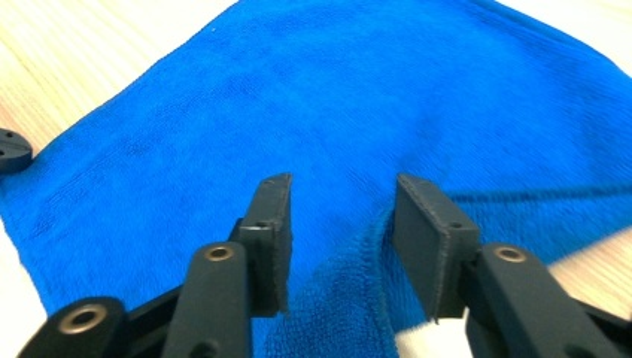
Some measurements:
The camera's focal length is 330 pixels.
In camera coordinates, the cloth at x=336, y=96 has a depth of 8 inches.
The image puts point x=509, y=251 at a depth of 3 inches.
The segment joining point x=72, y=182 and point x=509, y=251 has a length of 9 inches.
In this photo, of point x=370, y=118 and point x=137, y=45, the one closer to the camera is point x=370, y=118.
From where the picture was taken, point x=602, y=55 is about 7 inches away.
